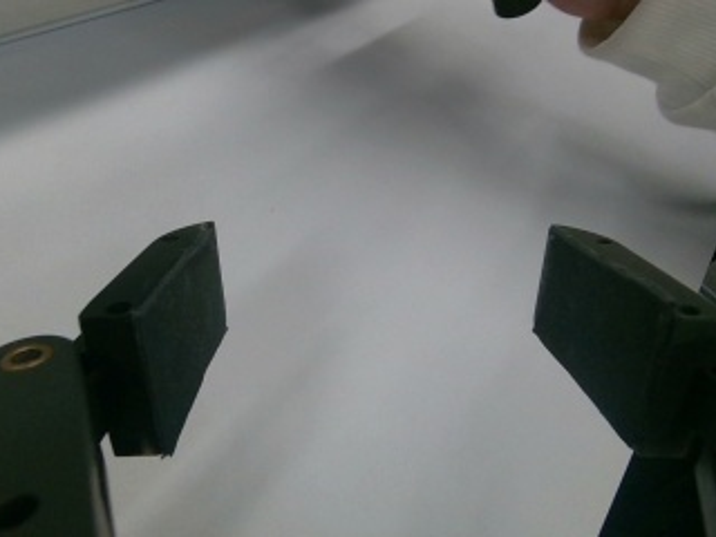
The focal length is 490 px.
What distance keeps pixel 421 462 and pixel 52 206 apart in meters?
0.16

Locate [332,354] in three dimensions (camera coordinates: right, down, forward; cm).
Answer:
(-0.9, 3.2, 17.8)

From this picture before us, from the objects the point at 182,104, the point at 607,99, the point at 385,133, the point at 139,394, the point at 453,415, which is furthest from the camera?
the point at 607,99

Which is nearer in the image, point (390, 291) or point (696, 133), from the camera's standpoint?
point (390, 291)

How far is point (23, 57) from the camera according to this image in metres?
0.20

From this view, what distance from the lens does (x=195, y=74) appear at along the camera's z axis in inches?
9.03

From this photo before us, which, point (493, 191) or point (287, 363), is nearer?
point (287, 363)

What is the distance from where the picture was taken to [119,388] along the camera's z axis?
7.4cm

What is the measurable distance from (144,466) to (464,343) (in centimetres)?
12.4

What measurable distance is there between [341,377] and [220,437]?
0.05m

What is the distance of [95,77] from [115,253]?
0.304ft

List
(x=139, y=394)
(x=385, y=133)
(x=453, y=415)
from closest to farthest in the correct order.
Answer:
(x=139, y=394) < (x=453, y=415) < (x=385, y=133)

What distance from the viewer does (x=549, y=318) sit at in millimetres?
107

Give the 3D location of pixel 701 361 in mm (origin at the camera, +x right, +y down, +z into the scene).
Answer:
(53, 14, 76)

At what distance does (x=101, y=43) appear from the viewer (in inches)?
8.67

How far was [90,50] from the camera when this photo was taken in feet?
0.71

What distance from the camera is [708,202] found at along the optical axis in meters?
0.32

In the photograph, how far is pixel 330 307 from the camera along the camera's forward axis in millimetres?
187

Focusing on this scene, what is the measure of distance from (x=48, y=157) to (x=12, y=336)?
0.07 metres

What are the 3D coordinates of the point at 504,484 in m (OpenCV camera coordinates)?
(0.052, 0.077, 0.173)

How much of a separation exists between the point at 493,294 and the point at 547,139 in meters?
0.13

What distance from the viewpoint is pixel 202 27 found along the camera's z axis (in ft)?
0.81
